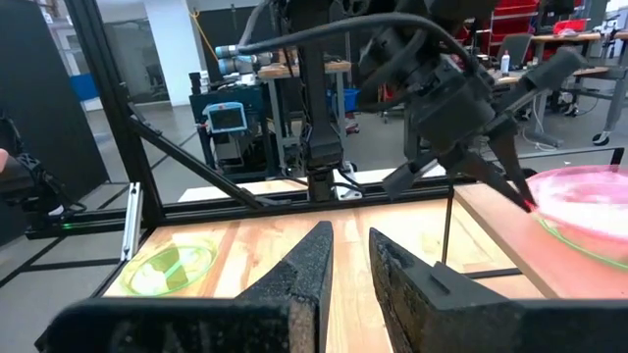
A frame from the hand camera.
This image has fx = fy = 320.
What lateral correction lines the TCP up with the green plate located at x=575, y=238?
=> 8.5 in to the right
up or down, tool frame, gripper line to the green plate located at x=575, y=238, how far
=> 3.5 in down
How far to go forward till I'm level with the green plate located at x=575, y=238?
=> Approximately 5.6 in
